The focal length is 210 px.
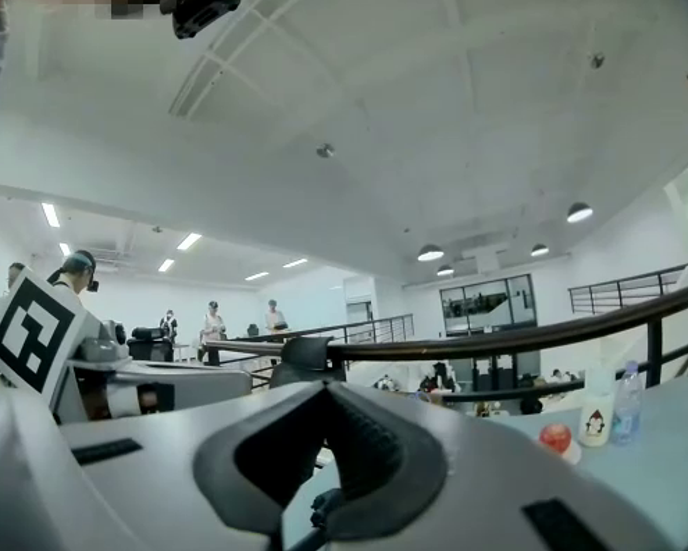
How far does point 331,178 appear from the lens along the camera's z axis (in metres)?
3.283

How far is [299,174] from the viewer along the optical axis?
305.2 centimetres

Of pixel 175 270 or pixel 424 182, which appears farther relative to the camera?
pixel 175 270

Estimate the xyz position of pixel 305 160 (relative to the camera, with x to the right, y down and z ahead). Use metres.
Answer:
(-0.564, -1.726, 2.879)

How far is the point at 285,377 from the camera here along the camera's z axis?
38.63 inches

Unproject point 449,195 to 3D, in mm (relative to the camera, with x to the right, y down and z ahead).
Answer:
(2113, -1587, 3833)

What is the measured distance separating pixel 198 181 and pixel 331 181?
206.3cm

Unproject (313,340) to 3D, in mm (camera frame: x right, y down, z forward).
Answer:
(-141, 302, 940)

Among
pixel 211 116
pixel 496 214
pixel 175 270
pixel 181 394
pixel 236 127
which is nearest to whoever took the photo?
pixel 181 394

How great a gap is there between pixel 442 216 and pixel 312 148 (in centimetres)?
323.6

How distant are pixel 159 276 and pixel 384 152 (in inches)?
250.32

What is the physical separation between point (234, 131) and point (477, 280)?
271.71 inches

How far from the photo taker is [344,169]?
10.216 ft

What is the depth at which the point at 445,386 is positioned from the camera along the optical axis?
20.864 ft

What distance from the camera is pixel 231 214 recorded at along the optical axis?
2296 millimetres

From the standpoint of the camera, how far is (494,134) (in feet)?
8.238

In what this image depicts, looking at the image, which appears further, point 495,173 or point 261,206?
point 495,173

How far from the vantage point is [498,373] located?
577.0cm

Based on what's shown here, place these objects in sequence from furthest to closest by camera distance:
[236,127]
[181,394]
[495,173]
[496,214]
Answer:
[496,214] → [495,173] → [236,127] → [181,394]

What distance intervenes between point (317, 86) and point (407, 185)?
2263 mm

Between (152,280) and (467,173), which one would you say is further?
(152,280)

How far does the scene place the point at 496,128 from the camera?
241.2cm

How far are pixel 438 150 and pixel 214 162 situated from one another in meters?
3.181
